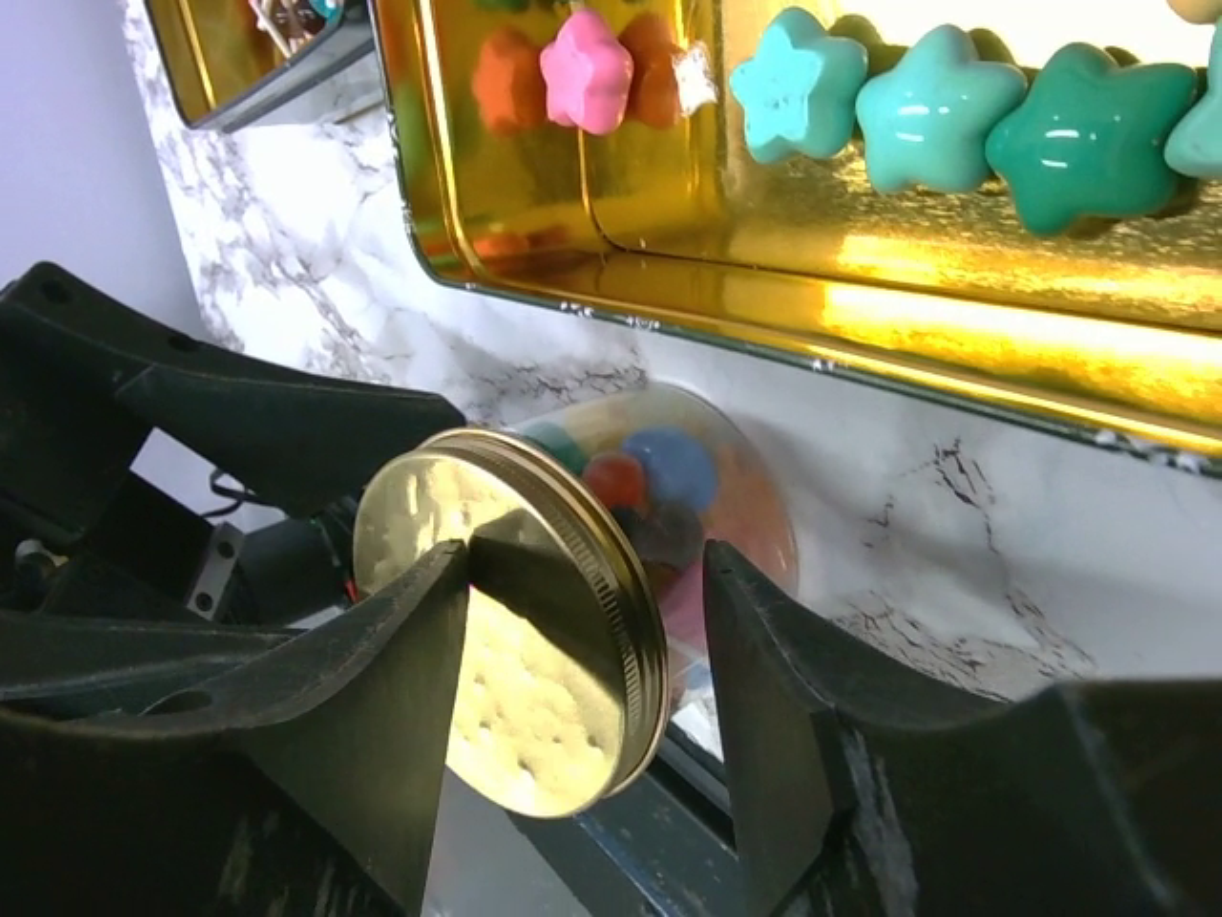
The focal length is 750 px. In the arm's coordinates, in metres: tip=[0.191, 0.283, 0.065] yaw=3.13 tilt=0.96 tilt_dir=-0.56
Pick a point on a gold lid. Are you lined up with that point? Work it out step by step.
Gold lid: at (558, 725)
Where the gripper would land if it went straight down: (585, 561)
Offset right in the picture: about 0.008 m (measured in the arm's xy plane; from this camera angle, the point appears left of the landing spot)
Offset up in the picture: about -0.028 m
Picture right, in the arm's axes = (cos(yaw), sin(yaw)) = (cos(3.13), sin(3.13)) = (-1.000, 0.012)
Picture up, in the arm's axes = (-sin(yaw), cos(yaw)) = (-0.012, -1.000)
Move = offset right * picture right + offset up * picture up = 0.008 * (-1.000, 0.012) + (-0.028) * (-0.012, -1.000) = (-0.008, 0.028) m
New position = tip + move = (0.191, 0.283) + (-0.008, 0.028) = (0.183, 0.311) m
Length of the move = sqrt((-0.008)^2 + 0.028^2) = 0.029 m
Lined up (within 0.02 m)? 0.029 >= 0.02, so no
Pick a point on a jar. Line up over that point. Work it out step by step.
Jar: at (587, 507)
Where the gripper would land if it went straight down: (585, 561)
Offset right in the picture: about 0.005 m
Offset up in the picture: about 0.015 m
Picture right, in the arm's axes = (cos(yaw), sin(yaw)) = (cos(3.13), sin(3.13)) = (-1.000, 0.012)
Picture up, in the arm's axes = (-sin(yaw), cos(yaw)) = (-0.012, -1.000)
Move = offset right * picture right + offset up * picture up = 0.005 * (-1.000, 0.012) + 0.015 * (-0.012, -1.000) = (-0.005, -0.015) m
New position = tip + move = (0.191, 0.283) + (-0.005, -0.015) = (0.186, 0.268) m
Length of the move = sqrt((-0.005)^2 + (-0.015)^2) = 0.016 m
Lined up to begin with (within 0.02 m)? 0.016 < 0.02, so yes
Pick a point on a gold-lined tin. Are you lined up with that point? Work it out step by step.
Gold-lined tin: at (927, 291)
Where the gripper would land if it went straight down: (585, 561)
Offset right in the picture: about 0.036 m
Offset up in the picture: about 0.052 m
Picture right, in the arm's axes = (cos(yaw), sin(yaw)) = (cos(3.13), sin(3.13)) = (-1.000, 0.012)
Picture up, in the arm's axes = (-sin(yaw), cos(yaw)) = (-0.012, -1.000)
Move = offset right * picture right + offset up * picture up = 0.036 * (-1.000, 0.012) + 0.052 * (-0.012, -1.000) = (-0.037, -0.052) m
New position = tip + move = (0.191, 0.283) + (-0.037, -0.052) = (0.154, 0.231) m
Length of the move = sqrt((-0.037)^2 + (-0.052)^2) = 0.064 m
Lined up (within 0.02 m)? 0.064 >= 0.02, so no
